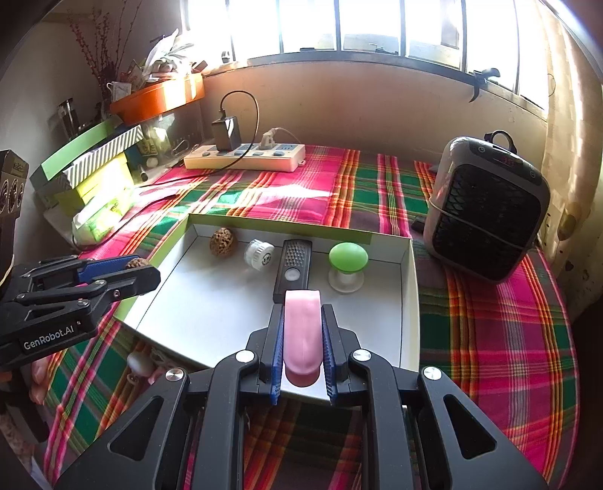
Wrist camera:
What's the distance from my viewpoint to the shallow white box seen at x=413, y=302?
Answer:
Somewhere near 157 mm.
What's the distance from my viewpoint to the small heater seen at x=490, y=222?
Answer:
Somewhere near 149 mm.
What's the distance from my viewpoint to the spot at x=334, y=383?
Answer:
Somewhere near 68 mm.
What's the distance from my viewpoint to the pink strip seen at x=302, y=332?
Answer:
Somewhere near 99 mm.
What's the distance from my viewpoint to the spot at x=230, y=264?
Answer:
Somewhere near 230 mm.
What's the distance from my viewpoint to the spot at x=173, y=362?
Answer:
Somewhere near 147 mm.
